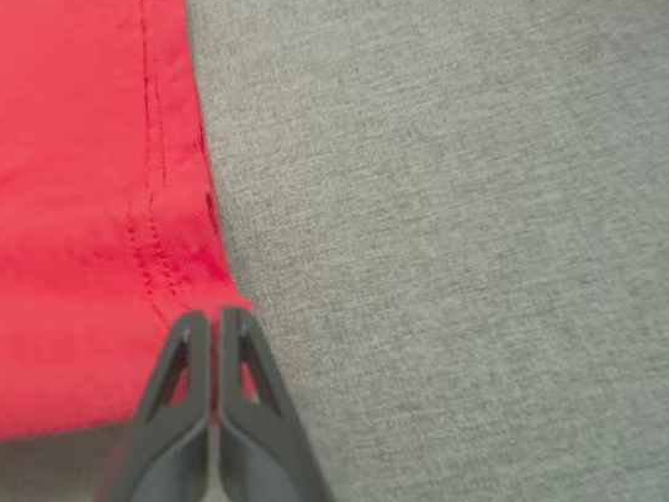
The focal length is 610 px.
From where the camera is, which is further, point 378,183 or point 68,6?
point 68,6

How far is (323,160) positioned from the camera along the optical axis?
0.176 meters

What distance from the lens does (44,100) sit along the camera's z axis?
0.195 m

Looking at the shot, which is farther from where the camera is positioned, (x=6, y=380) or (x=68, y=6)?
(x=68, y=6)

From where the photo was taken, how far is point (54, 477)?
135mm

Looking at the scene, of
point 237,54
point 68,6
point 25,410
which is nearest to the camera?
point 25,410

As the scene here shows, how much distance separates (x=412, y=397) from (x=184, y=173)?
84 mm

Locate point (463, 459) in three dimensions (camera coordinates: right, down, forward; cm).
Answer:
(2.6, 4.4, 13.5)

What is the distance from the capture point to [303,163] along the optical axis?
176 mm

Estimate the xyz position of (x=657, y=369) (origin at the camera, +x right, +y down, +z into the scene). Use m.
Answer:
(0.065, 0.025, 0.142)

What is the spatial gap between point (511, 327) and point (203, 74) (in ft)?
0.401

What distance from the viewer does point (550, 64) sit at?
7.40 inches

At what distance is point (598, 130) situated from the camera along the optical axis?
17.5cm

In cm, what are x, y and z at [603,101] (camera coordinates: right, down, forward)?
(6.8, -3.9, 17.9)

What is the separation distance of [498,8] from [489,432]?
130 millimetres

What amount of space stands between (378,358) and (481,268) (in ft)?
0.109

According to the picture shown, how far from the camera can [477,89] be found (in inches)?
7.29

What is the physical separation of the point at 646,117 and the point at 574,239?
0.042 metres

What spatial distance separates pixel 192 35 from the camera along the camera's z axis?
8.40 inches

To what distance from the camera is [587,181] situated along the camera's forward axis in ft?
0.548

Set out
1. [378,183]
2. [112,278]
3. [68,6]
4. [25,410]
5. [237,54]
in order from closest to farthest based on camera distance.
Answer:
[25,410] → [112,278] → [378,183] → [237,54] → [68,6]

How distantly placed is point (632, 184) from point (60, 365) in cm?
14.3

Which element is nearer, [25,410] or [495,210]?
[25,410]
